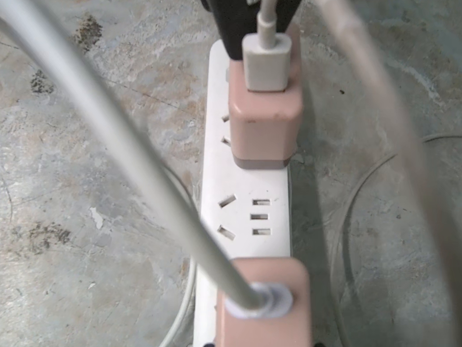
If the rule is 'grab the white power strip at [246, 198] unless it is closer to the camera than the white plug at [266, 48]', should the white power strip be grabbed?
Yes.
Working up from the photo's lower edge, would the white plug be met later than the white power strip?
Yes.
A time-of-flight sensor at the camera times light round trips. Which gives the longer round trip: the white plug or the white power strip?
The white power strip.
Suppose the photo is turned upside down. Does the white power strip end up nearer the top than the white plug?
Yes.
